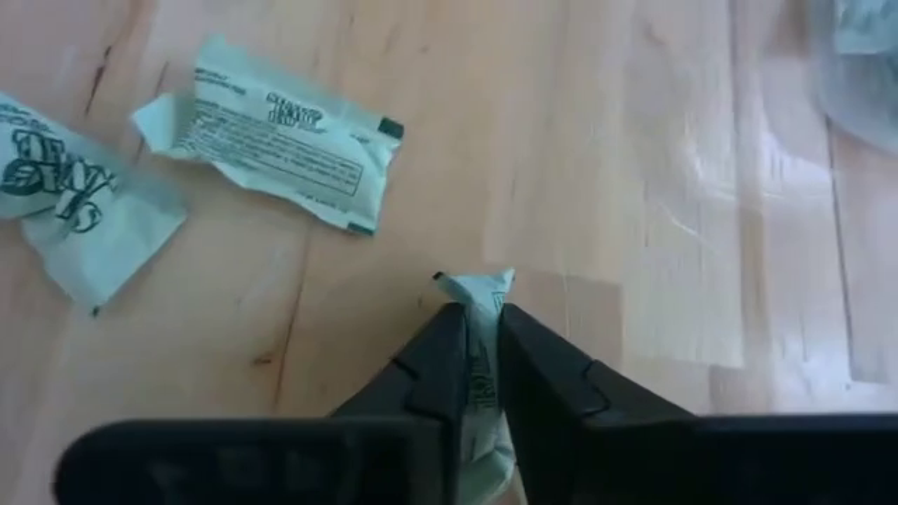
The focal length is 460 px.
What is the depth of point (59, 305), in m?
0.094
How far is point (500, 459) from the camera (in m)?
0.105
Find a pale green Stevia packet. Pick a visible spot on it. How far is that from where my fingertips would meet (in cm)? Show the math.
Where the fingertips would meet: at (491, 328), depth: about 10.9 cm
Pale green Stevia packet: at (291, 140), depth: about 10.7 cm
Ahead = object depth - fingertip depth = 10.7 - 10.9 = -0.2 cm
Right of the fingertips: about -4.7 cm
Down from the fingertips: about -4.4 cm
Total distance = sqrt(ahead^2 + right^2 + down^2) = sqrt((-0.2)^2 + (-4.7)^2 + (-4.4)^2) = 6.4 cm
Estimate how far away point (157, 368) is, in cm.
9.7
